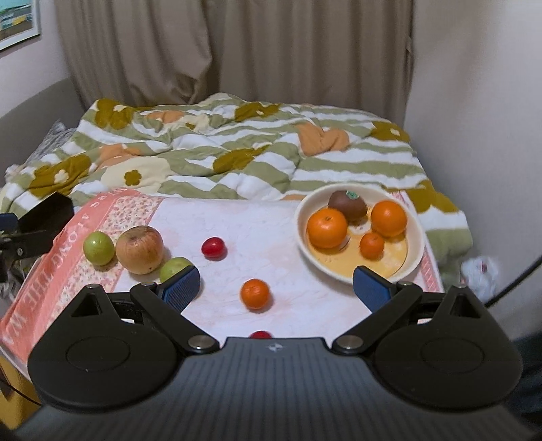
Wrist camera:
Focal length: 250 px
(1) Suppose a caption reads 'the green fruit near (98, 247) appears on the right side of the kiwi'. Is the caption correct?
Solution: No
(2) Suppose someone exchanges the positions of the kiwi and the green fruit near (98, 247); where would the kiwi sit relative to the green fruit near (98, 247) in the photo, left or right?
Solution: Left
